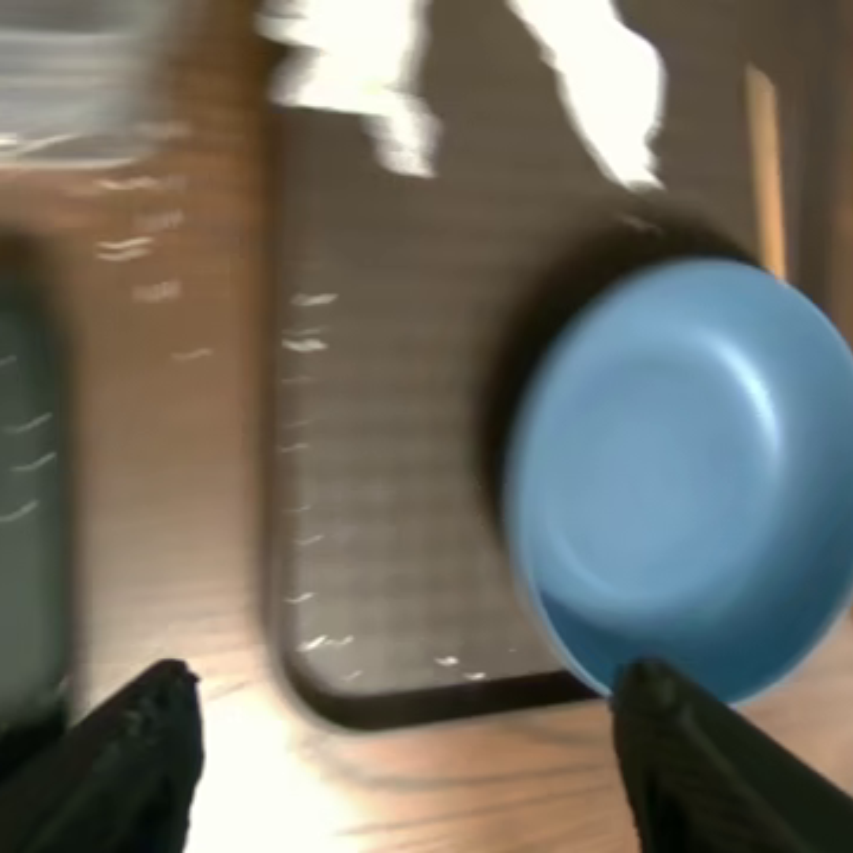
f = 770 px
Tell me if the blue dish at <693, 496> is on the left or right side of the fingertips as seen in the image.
right
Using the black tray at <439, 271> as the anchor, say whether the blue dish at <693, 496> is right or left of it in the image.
right
